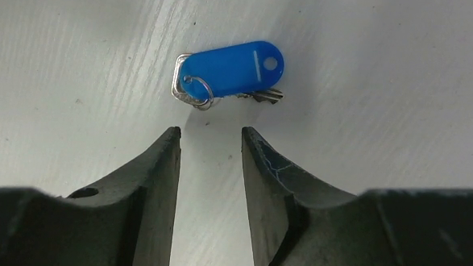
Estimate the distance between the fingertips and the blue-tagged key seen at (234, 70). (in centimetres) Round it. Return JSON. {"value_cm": 3}
